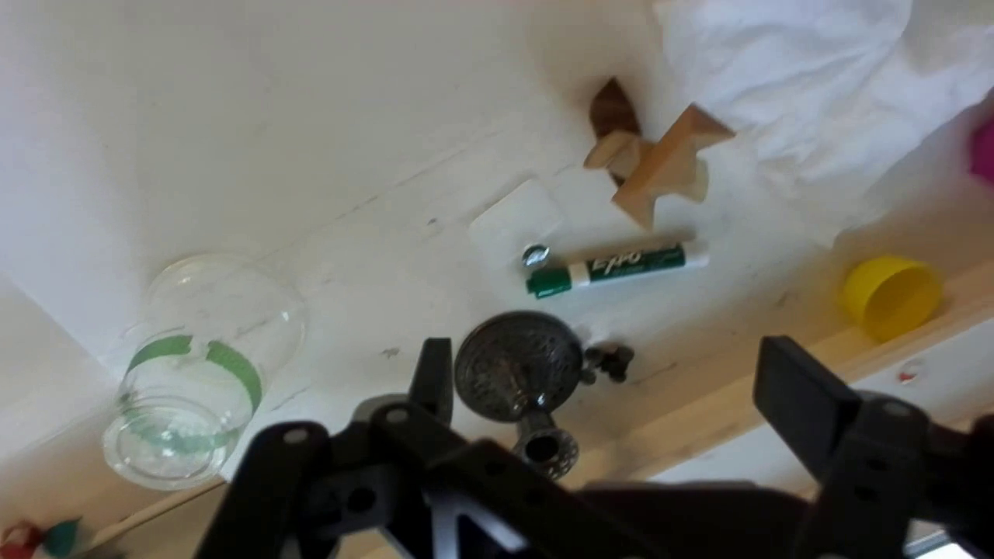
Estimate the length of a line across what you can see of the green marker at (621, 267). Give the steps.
Real size ≈ 12.5 cm
Edge pixels: (526, 286), (707, 251)
Apparent size = √((707 − 526)² + (286 − 251)²) = 184 px
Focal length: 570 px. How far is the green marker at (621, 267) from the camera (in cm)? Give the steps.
Distance from the camera = focal length × real size / apparent size = 570 × 12.5 / 184 = 38.7 cm
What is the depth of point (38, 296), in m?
0.33
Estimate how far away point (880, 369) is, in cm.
41.5
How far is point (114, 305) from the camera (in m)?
0.34
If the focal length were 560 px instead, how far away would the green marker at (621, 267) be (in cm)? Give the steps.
Distance from the camera = focal length × real size / apparent size = 560 × 12.5 / 184 = 38.0 cm
